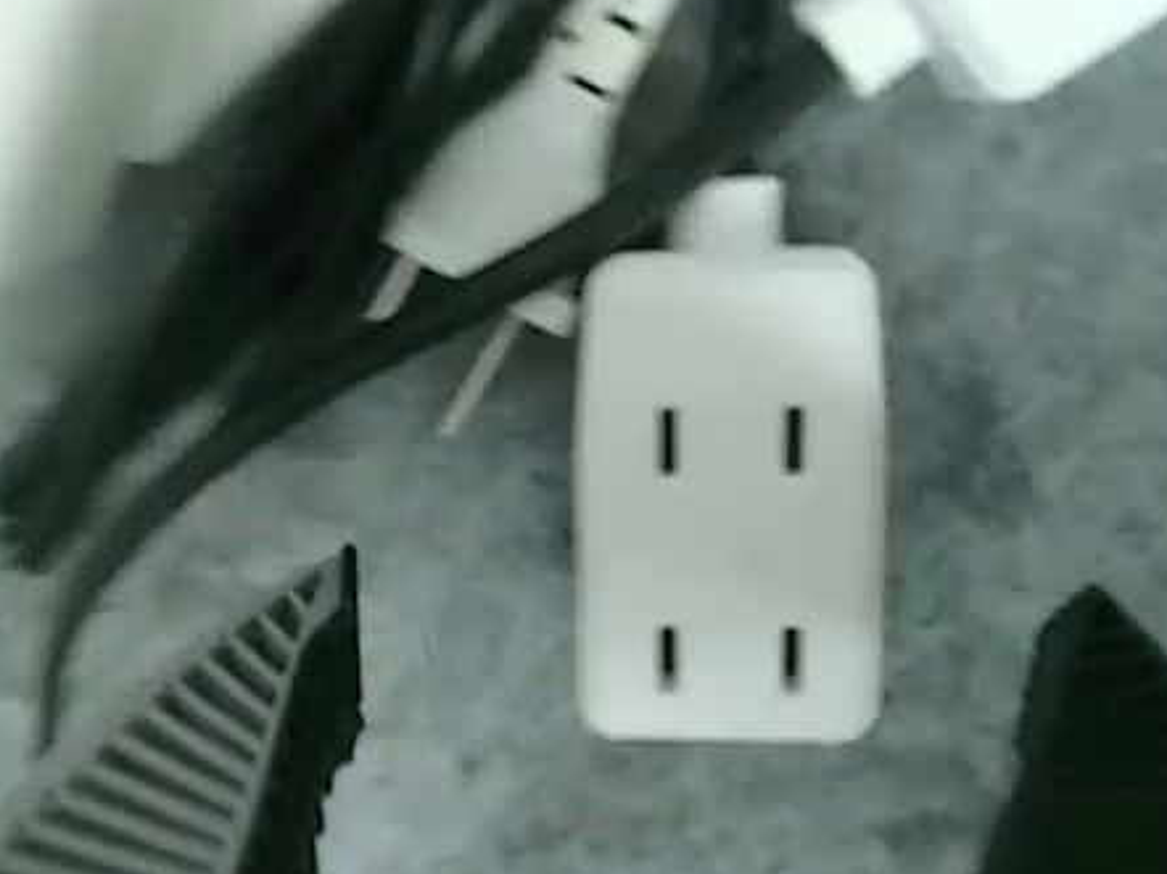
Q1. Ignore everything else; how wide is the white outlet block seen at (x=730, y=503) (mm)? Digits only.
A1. 31

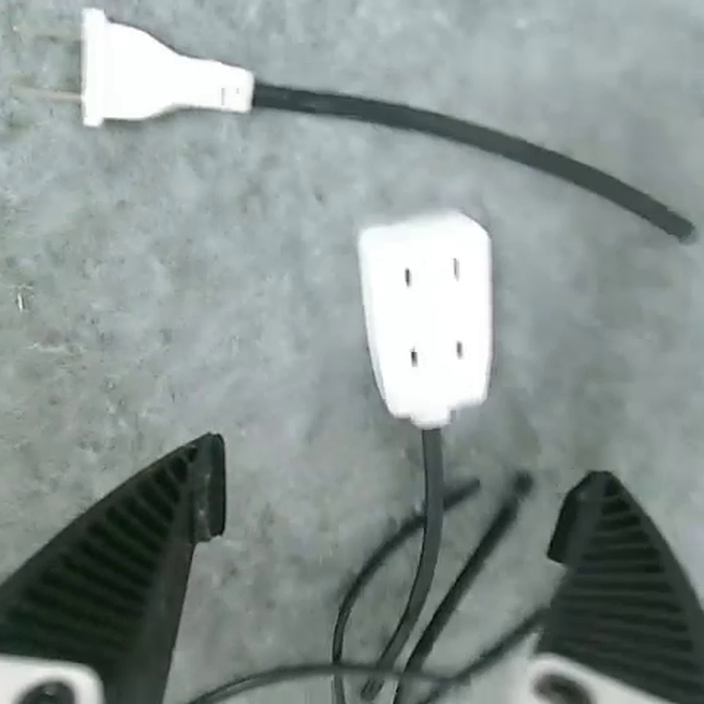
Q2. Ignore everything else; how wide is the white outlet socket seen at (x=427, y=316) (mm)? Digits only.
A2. 36

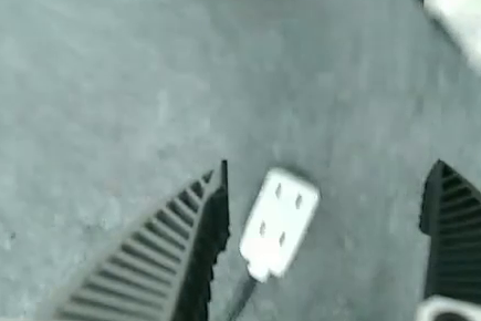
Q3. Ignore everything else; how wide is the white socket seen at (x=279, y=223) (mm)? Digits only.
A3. 34

